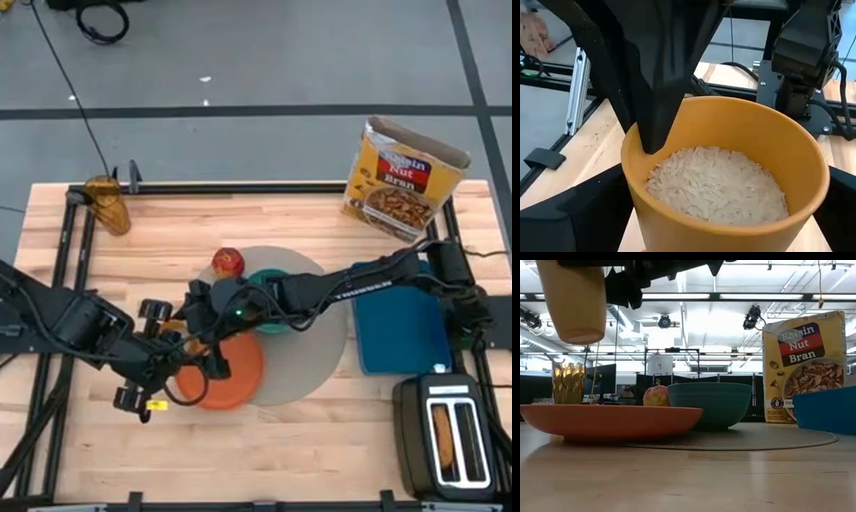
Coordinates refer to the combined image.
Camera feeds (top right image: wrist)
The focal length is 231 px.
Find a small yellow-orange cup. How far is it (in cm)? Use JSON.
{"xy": [722, 182], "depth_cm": 10.9}
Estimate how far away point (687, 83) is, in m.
0.098
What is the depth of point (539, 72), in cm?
50.2
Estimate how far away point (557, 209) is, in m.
0.061
